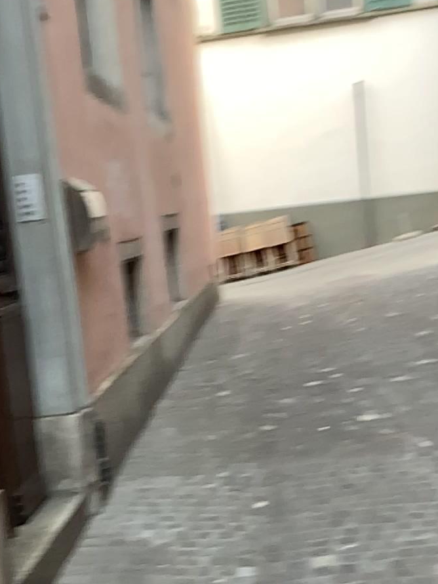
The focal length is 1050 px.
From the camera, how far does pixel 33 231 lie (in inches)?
170

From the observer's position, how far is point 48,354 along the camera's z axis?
14.5ft

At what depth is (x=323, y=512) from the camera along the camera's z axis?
4.46 metres

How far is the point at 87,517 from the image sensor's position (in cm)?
444

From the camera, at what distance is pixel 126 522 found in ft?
14.5
